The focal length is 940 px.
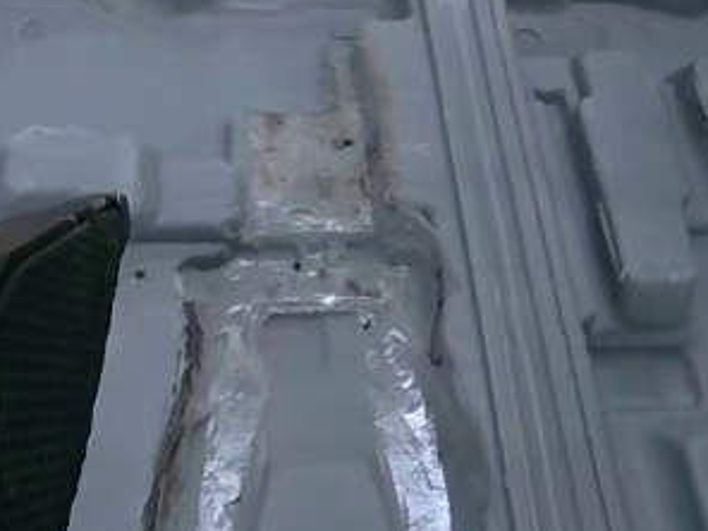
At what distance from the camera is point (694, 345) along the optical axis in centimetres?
18.6

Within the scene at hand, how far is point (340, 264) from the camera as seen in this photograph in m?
0.19

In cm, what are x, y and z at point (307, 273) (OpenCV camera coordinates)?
(-1.0, 0.2, 19.0)

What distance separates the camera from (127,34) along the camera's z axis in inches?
8.60

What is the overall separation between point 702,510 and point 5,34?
0.584 feet

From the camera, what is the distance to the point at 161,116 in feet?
0.68

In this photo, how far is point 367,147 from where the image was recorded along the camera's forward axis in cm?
20.7

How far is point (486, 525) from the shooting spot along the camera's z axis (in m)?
0.17

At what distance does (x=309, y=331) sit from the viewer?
0.604ft

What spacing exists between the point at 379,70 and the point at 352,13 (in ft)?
0.08

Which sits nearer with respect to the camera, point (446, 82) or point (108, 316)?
point (108, 316)

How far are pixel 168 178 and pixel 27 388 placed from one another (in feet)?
0.41

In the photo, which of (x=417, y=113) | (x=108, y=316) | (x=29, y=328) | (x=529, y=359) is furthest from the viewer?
(x=417, y=113)

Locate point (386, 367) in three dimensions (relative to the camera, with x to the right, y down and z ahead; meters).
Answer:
(0.006, 0.019, 0.181)

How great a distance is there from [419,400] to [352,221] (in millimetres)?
41

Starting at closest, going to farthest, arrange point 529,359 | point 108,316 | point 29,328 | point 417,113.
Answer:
point 29,328
point 108,316
point 529,359
point 417,113

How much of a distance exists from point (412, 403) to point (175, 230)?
59 millimetres

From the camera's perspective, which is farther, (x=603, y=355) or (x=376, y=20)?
(x=376, y=20)

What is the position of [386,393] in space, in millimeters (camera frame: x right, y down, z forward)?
(6, 24, 178)

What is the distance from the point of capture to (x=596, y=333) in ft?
0.61

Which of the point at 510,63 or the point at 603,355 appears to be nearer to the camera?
the point at 603,355

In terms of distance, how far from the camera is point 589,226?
19.7cm
